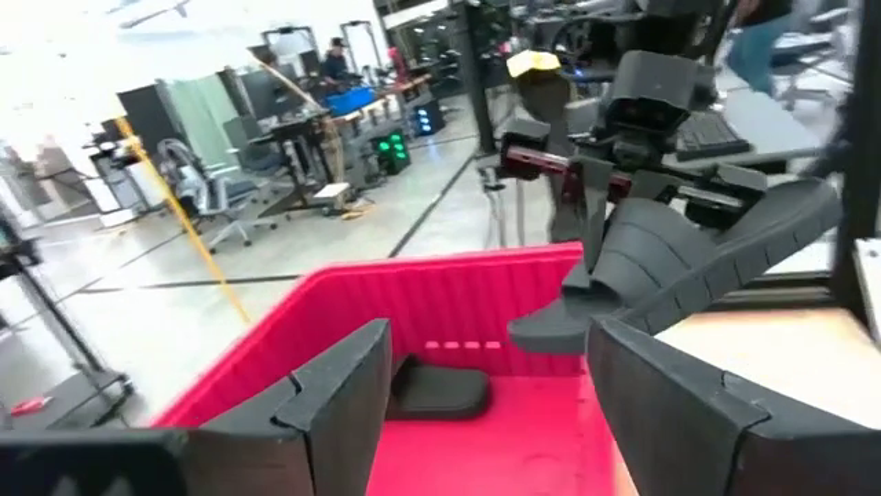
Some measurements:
The black slide at pixel (671, 266) sits 21 cm from the gripper's fingertips.
